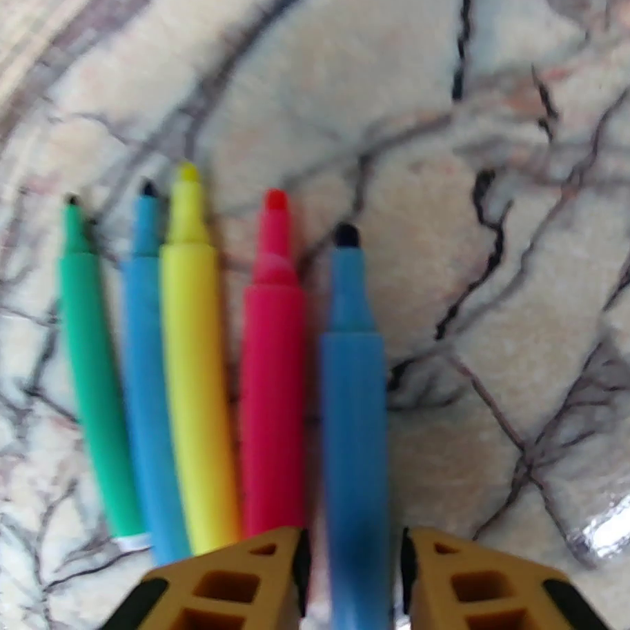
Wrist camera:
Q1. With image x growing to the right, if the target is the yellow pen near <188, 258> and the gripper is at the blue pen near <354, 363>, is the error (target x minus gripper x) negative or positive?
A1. negative

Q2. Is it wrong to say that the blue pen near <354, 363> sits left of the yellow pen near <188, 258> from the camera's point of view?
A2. yes

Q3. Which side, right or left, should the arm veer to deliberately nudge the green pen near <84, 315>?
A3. left

